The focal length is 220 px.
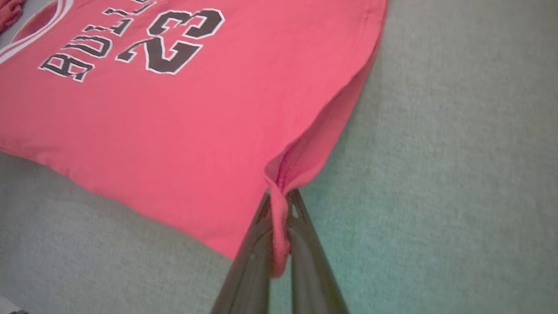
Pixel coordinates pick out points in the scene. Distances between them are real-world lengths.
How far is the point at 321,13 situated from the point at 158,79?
159mm

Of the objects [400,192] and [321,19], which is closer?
[400,192]

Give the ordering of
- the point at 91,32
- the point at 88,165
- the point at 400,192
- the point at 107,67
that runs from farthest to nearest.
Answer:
the point at 91,32 > the point at 107,67 > the point at 88,165 > the point at 400,192

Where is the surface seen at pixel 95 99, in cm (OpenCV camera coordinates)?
(-16.9, -6.9, 19.2)

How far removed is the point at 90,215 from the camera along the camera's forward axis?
7.18 inches

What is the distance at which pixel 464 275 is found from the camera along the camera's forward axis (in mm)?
135

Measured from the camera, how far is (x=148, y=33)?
211 millimetres

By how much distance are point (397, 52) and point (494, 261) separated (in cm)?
17.5

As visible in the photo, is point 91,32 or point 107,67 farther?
point 91,32

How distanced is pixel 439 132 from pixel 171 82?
0.735 ft

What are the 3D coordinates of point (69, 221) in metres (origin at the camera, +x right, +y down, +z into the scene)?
(-0.188, 0.042, 0.185)

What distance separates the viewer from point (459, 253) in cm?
13.8

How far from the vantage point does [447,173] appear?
0.151 m

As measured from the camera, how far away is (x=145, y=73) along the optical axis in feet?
0.637

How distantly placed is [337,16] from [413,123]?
0.383 feet

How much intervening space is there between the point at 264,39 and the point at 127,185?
171mm

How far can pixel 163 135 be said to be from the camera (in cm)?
17.6

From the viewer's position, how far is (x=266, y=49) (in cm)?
18.6

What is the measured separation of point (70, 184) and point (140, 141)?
0.286ft

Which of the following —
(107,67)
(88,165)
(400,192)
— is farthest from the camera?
(107,67)

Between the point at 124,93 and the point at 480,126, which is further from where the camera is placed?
the point at 124,93

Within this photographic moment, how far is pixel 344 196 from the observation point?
15.6 centimetres

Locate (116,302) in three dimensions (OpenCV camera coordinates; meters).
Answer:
(-0.131, 0.103, 0.166)
